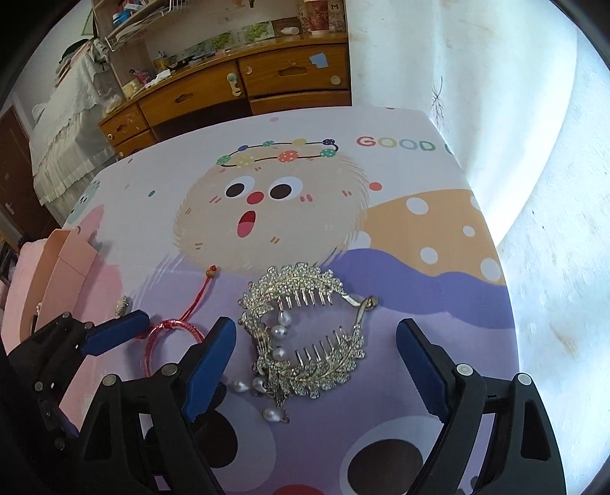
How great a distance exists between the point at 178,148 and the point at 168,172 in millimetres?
65

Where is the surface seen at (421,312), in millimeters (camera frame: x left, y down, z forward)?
(-61, 29, 123)

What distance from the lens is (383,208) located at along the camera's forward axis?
6.43 inches

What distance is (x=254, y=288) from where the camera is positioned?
0.131 m

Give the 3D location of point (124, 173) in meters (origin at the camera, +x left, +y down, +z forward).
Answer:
(0.326, -0.150, 0.277)

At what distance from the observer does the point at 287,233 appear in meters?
0.162

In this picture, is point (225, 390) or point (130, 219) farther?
point (130, 219)

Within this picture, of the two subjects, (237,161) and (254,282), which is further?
(237,161)

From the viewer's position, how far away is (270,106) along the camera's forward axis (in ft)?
2.112

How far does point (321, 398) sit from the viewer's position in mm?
106

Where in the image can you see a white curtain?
[496,114]

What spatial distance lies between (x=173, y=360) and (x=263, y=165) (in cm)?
18.3

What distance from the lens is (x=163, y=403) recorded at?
0.168 ft

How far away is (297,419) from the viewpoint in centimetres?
10.1

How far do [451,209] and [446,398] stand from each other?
0.143 meters

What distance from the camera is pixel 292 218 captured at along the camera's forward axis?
0.551 feet

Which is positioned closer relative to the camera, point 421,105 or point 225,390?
point 225,390

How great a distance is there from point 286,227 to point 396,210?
3.20 inches
